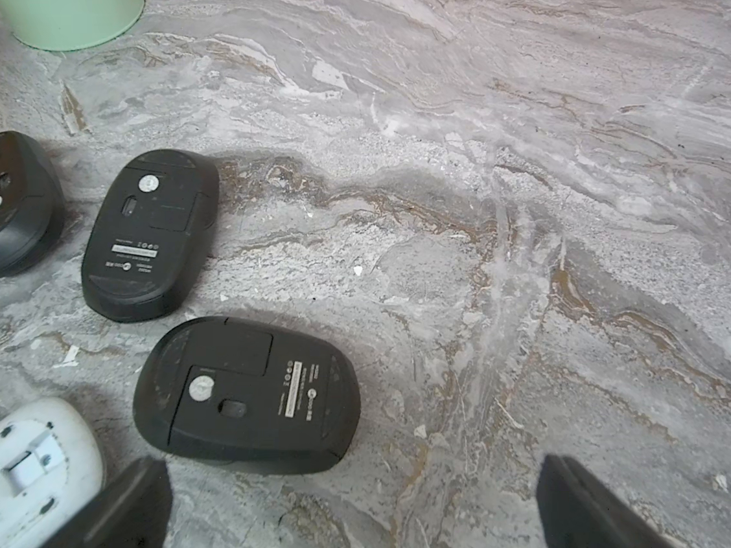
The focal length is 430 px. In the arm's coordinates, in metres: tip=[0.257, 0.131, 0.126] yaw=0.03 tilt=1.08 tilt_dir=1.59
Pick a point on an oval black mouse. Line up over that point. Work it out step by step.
Oval black mouse: pixel (247, 393)
Going straight down, the gripper lands at: (353, 519)
Offset right in the image ≈ -0.048 m
Offset up in the image ≈ 0.040 m
Image right, in the arm's axes = (cos(yaw), sin(yaw)) = (cos(0.03), sin(0.03)) = (1.000, 0.030)
Image up, in the arm's axes = (-sin(yaw), cos(yaw)) = (-0.030, 1.000)
Move = offset right × image right + offset up × image up = -0.048 × (1.000, 0.030) + 0.040 × (-0.030, 1.000) = (-0.049, 0.039) m
Goal = tip + move = (0.257, 0.131) + (-0.049, 0.039) = (0.208, 0.170) m
Length of the move = √((-0.049)² + 0.039²) = 0.063 m
Lined up to begin with (within 0.02 m)? 0.063 ≥ 0.02, so no
